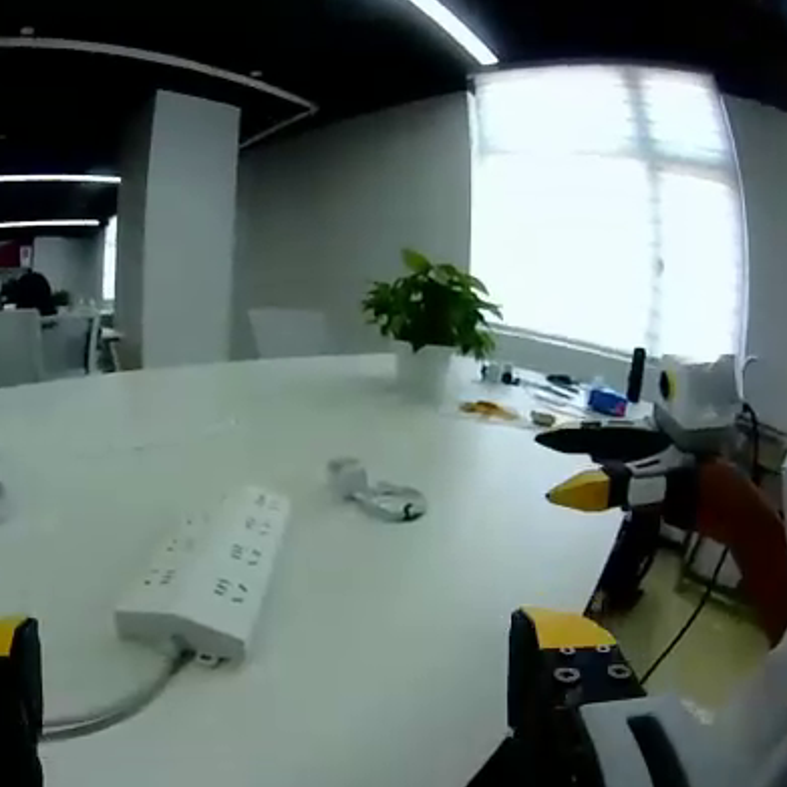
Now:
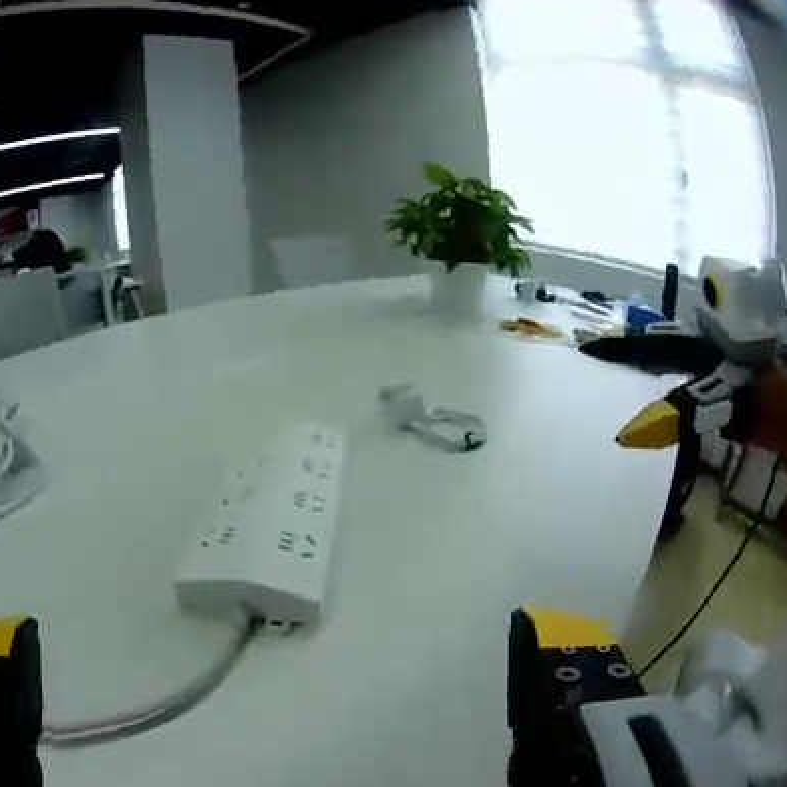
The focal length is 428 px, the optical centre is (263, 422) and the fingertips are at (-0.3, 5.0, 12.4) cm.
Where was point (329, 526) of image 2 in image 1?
[262, 577]
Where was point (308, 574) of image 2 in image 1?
[238, 617]
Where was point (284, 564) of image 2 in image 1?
[217, 606]
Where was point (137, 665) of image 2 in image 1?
[75, 680]
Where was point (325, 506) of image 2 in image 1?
[260, 560]
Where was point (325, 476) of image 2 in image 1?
[264, 533]
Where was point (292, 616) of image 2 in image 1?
[220, 653]
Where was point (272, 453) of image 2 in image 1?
[219, 510]
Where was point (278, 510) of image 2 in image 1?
[217, 559]
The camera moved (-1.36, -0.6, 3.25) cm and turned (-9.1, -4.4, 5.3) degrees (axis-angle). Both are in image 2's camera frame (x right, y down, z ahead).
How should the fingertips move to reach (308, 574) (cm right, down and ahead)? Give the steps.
In image 1: (238, 617)
Lens distortion: too large to triangulate
Depth by eye ≈ 24.1 cm
Right of the camera ≈ 2.7 cm
Down from the camera ≈ 9.0 cm
Offset = (right, down, depth) − fingertips = (2.7, 9.0, 24.1) − (-0.3, 5.0, 12.4) = (3.0, 4.0, 11.7) cm
Between the fingers? no
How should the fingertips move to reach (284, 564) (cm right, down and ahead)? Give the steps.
In image 1: (217, 606)
Lens distortion: too large to triangulate
Depth by eye ≈ 24.3 cm
Right of the camera ≈ 1.3 cm
Down from the camera ≈ 8.4 cm
Offset = (right, down, depth) − fingertips = (1.3, 8.4, 24.3) − (-0.3, 5.0, 12.4) = (1.6, 3.4, 11.9) cm
Between the fingers? no
